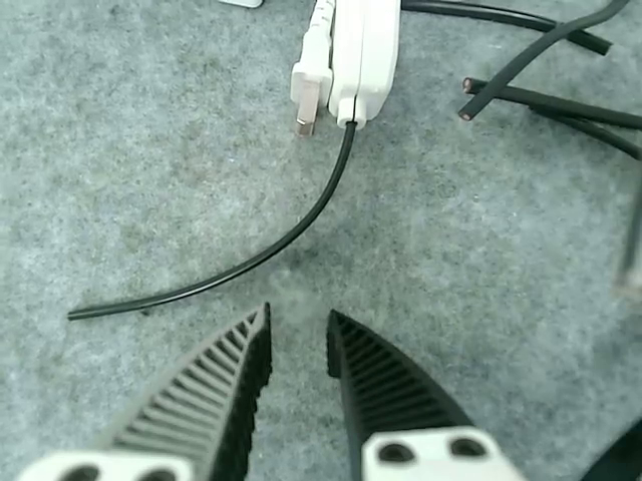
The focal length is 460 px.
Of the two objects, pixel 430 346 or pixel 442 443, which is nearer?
pixel 442 443

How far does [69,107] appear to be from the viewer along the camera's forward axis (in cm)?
14.8

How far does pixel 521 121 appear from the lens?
152mm

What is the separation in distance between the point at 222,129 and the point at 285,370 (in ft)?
0.256

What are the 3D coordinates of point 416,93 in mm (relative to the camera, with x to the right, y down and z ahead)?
(35, -47, 153)

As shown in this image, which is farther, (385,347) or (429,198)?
(429,198)

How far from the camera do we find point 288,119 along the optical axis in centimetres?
14.9

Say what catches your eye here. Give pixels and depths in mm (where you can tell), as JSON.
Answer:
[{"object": "pronged plug", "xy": [309, 84], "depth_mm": 140}, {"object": "thin black cable", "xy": [252, 265]}]

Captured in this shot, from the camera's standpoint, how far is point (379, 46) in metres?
0.129

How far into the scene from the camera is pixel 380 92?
0.431ft

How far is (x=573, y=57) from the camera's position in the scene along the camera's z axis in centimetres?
15.6

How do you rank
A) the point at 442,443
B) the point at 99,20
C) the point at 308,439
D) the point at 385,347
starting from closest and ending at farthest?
the point at 442,443, the point at 385,347, the point at 308,439, the point at 99,20

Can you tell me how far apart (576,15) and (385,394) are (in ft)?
0.487

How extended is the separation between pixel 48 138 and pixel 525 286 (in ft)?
0.513

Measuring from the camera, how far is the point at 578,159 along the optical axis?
5.90 inches

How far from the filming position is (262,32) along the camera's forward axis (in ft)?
0.514

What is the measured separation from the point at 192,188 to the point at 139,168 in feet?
0.058

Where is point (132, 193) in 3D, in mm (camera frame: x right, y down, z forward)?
(-56, -13, 143)
